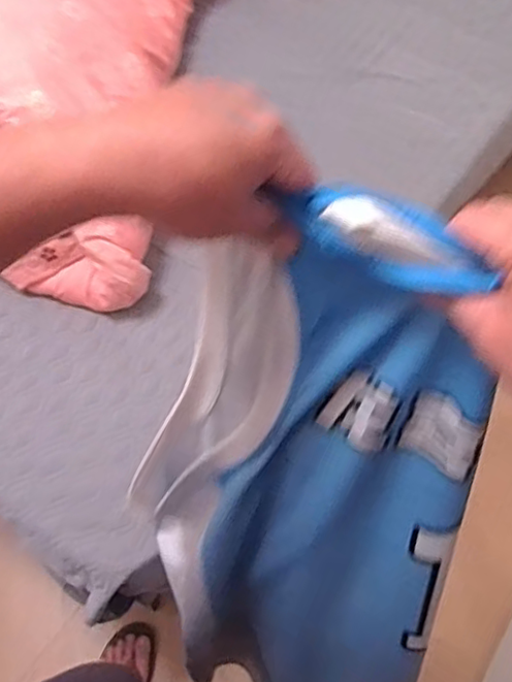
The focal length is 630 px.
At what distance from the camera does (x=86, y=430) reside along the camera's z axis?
0.984m

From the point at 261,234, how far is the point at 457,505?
0.230 meters

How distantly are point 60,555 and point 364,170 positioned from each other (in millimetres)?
946

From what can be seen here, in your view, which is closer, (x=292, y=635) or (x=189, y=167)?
(x=189, y=167)

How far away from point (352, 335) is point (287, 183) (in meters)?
0.112

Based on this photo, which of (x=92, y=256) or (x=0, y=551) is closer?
(x=92, y=256)

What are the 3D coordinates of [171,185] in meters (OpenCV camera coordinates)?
(-0.039, -0.074, 0.296)

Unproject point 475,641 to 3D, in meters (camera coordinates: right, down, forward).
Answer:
(0.473, 0.644, 1.373)

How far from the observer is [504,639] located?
53.21 inches

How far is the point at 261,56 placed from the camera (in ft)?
4.629

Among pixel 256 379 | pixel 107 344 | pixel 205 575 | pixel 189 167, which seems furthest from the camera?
pixel 107 344

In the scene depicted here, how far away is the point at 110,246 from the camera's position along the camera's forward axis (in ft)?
3.211

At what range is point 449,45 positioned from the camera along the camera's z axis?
1451mm

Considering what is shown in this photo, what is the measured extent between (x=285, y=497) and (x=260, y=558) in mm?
92

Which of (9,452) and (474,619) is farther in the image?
(474,619)

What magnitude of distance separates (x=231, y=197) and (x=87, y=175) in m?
0.072

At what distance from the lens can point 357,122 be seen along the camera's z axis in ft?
4.444

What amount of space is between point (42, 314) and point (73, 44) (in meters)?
0.461

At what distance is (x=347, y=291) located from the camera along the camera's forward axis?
37.7cm

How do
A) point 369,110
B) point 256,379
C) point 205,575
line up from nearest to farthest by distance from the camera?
point 256,379, point 205,575, point 369,110

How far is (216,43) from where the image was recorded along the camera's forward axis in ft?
4.648

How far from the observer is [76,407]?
3.301ft

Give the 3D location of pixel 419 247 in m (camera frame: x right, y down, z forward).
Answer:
(0.086, -0.050, 0.330)
